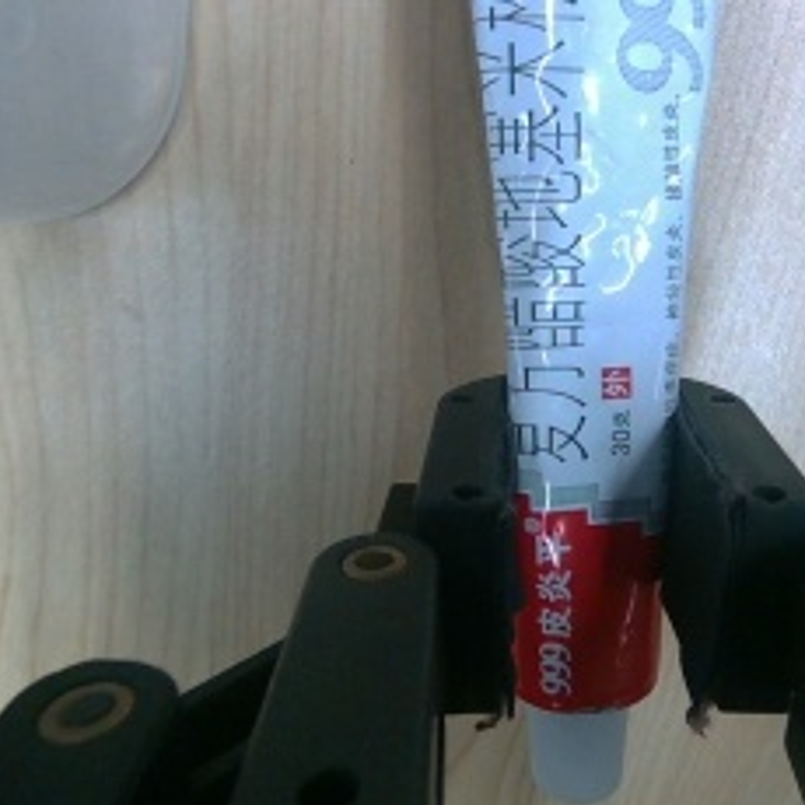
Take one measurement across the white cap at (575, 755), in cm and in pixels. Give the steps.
Physical span: about 1.0 cm
Endpoints: (533, 753), (621, 759)
Span in pixels = sqrt((621 - 533)^2 + (759 - 753)^2) = 88 px
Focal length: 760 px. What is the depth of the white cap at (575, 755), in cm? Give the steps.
Distance = focal length * physical span / span in pixels = 760 * 1.0 / 88 = 8.6 cm
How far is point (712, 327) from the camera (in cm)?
12.1
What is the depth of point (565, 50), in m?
0.067
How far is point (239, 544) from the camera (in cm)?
13.7
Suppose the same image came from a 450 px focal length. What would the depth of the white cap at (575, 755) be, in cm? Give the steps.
Distance = focal length * physical span / span in pixels = 450 * 1.0 / 88 = 5.1 cm
